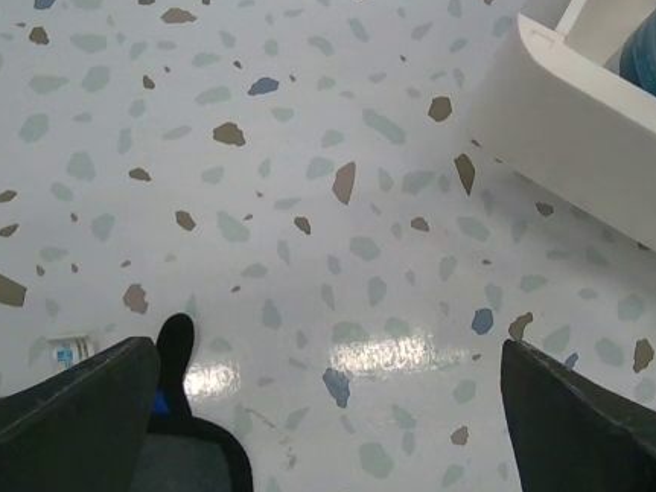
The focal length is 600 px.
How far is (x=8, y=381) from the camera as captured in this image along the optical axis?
0.993 ft

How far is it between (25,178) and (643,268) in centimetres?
36.1

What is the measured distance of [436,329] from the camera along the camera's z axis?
12.82 inches

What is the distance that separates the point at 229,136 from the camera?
1.160ft

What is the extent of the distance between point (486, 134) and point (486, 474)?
0.571 feet

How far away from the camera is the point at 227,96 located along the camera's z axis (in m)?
0.362

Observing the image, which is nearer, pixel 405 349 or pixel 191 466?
pixel 191 466

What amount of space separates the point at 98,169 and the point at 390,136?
0.559 feet

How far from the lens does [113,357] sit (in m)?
0.129

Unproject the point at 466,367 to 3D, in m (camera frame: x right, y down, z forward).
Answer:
(0.076, 0.067, 0.320)

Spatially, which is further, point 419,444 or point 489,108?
point 419,444

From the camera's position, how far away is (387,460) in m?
0.302

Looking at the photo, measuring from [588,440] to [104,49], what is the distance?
0.359 metres

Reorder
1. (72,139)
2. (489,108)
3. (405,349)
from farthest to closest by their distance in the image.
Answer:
(72,139), (405,349), (489,108)

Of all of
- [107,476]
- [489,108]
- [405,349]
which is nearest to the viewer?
[107,476]

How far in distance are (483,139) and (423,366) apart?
0.412ft

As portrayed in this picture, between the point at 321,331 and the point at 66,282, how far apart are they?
138 mm

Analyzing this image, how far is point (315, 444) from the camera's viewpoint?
303 mm

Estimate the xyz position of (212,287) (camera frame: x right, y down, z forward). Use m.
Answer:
(-0.062, 0.022, 0.325)

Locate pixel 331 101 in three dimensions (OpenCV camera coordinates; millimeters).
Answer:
(2, -89, 366)

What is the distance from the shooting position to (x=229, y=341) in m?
0.316

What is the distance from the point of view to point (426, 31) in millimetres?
387

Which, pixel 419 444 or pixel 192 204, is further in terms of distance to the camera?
pixel 192 204
